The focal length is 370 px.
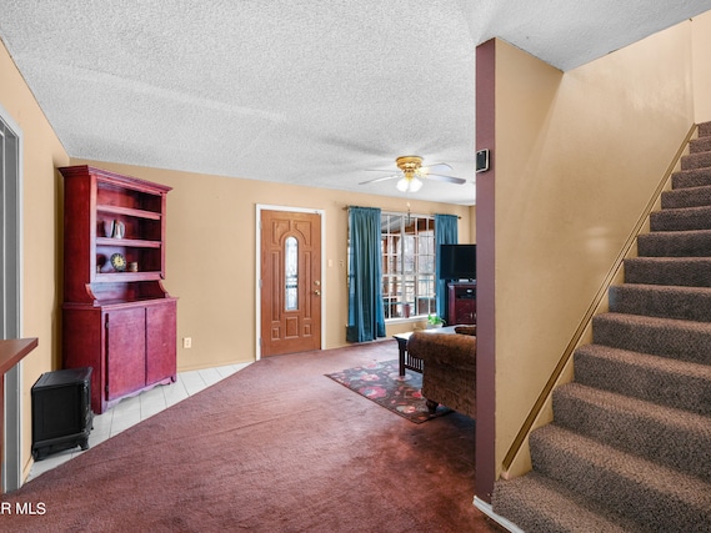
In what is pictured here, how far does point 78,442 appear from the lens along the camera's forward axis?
257 cm

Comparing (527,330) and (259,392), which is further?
(259,392)

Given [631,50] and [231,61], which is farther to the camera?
[631,50]

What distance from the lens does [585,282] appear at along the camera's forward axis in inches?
94.2

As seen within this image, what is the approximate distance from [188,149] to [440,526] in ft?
12.1

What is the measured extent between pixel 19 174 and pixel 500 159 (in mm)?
2744

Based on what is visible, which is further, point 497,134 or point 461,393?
point 461,393

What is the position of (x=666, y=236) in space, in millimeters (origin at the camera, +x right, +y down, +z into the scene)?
(2231, -215, 2607)

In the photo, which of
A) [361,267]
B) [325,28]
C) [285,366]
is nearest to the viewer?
[325,28]

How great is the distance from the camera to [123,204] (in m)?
3.87

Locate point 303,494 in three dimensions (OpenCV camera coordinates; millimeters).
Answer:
(-295, 1288, 2067)

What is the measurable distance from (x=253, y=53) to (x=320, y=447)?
8.34 ft

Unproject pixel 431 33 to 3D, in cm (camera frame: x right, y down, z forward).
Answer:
(38, -117, 183)

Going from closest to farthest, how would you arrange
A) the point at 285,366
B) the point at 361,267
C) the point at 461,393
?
the point at 461,393 < the point at 285,366 < the point at 361,267

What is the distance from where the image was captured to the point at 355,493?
2.07m

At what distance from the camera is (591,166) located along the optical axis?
2441 mm

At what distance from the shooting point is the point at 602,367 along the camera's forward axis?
211 cm

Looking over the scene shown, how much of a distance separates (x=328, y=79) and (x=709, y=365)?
8.68 feet

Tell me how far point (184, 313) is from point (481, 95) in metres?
4.04

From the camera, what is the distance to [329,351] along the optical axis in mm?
5473

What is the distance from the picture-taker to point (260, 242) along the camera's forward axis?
5039 mm

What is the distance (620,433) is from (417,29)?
2.24 meters

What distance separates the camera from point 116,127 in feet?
10.1
